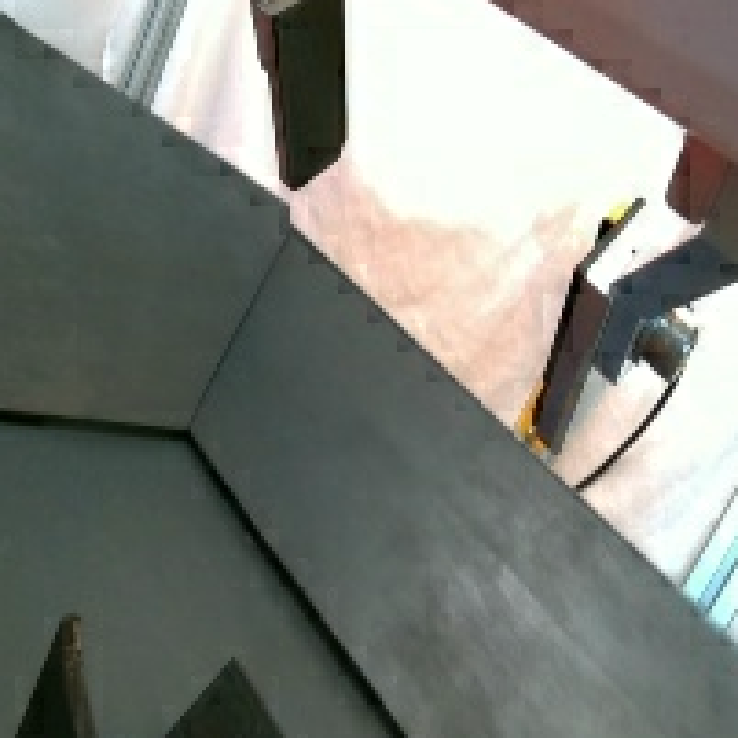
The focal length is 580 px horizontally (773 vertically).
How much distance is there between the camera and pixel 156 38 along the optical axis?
939 millimetres

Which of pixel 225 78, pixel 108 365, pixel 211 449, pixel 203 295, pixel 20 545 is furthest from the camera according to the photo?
pixel 225 78

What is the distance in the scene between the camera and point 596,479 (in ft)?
1.761

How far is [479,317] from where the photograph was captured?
60.4 centimetres

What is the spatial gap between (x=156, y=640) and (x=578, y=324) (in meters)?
0.282

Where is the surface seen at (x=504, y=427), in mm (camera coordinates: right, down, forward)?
(116, 38, 489)

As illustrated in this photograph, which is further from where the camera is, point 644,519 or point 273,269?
point 273,269

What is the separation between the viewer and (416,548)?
0.427 metres

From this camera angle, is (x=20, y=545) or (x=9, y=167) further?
(x=9, y=167)

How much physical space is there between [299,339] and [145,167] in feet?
0.560

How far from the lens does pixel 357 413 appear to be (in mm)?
497

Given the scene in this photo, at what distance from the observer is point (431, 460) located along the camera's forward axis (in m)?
0.470

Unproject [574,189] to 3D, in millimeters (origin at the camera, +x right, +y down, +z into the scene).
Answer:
(205, -135, 569)

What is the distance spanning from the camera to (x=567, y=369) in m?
0.114

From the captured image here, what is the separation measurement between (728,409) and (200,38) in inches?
33.03

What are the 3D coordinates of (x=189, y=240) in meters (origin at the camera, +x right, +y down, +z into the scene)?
(-0.159, -0.085, 0.515)

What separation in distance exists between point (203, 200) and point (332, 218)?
20.8 cm

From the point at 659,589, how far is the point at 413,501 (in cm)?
18.7

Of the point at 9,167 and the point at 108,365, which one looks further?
the point at 108,365

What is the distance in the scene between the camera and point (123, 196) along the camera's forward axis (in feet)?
1.516

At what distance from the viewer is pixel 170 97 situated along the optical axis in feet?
3.087

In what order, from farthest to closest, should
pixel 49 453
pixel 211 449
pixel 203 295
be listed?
1. pixel 203 295
2. pixel 211 449
3. pixel 49 453

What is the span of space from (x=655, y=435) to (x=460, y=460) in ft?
0.631
